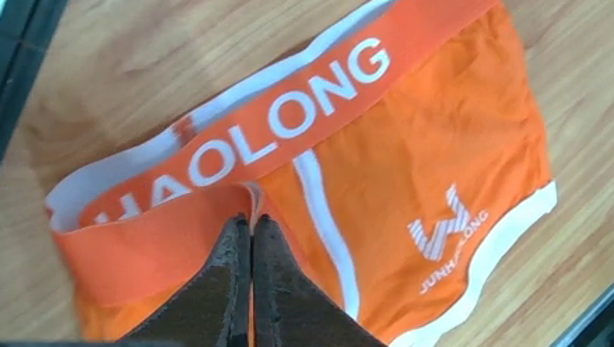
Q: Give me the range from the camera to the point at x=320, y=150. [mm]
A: 259 mm
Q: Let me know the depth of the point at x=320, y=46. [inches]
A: 9.8 in
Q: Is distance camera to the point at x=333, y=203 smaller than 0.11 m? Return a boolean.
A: False
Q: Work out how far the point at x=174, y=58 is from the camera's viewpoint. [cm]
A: 21.4 cm
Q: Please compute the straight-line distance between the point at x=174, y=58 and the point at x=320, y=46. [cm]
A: 6.4 cm
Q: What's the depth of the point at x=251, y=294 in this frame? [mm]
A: 97 mm
